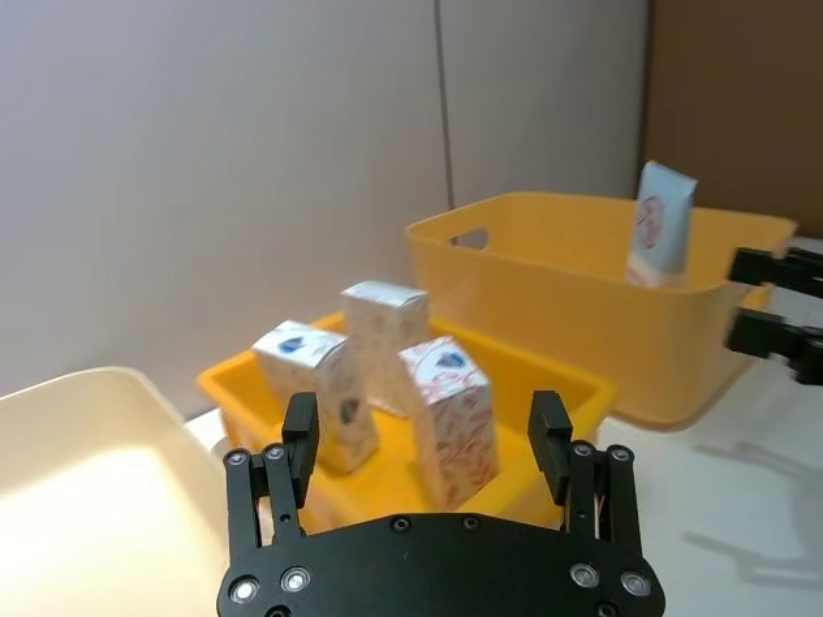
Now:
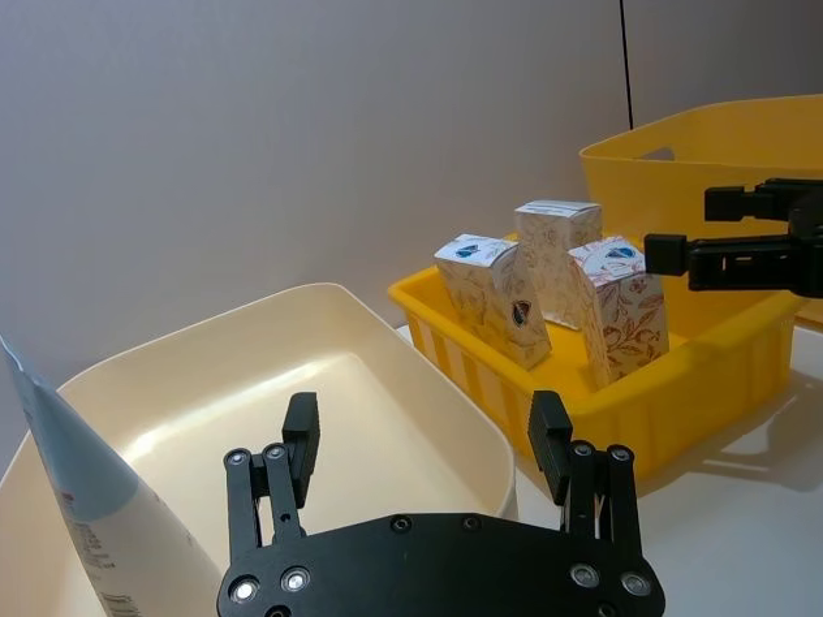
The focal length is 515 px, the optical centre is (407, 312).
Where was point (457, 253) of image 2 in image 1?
[280, 346]
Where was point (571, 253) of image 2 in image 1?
[401, 354]
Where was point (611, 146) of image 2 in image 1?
[435, 225]
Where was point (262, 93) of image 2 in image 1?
[35, 136]
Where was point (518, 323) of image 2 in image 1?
[346, 422]
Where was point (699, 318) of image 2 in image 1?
[519, 410]
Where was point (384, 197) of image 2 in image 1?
[196, 266]
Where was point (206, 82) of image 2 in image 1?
out of view
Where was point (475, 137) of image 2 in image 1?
[302, 206]
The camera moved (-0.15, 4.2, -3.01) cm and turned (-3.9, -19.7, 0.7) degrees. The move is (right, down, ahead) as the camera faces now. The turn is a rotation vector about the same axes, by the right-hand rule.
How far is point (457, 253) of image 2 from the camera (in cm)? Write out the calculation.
Same point in image 1: (280, 346)
Lens distortion: small
Without the rotation = (280, 346) rotated by (3.9, 19.7, -0.7) degrees = (460, 311)
Parallax in y = 311 - 253 = 58 px
Pixels from centre = 311 - 312 = -1 px
Depth = (focal length * move down - pixels from centre * move ahead) / parallax = (515 * 4.2 - (-1) * (-3.01)) / 58 = (2163 - 3.01) / 58 = 2159.99 / 58 = 37.2 cm
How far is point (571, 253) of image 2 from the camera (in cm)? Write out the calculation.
Same point in image 1: (401, 354)
Lens distortion: small
Without the rotation = (401, 354) rotated by (3.9, 19.7, -0.7) degrees = (585, 319)
Parallax in y = 319 - 253 = 66 px
Pixels from centre = 319 - 312 = 7 px
Depth = (focal length * move down - pixels from centre * move ahead) / parallax = (515 * 4.2 - 7 * (-3.01)) / 66 = (2163 - (-21.07)) / 66 = 2184.07 / 66 = 33.1 cm
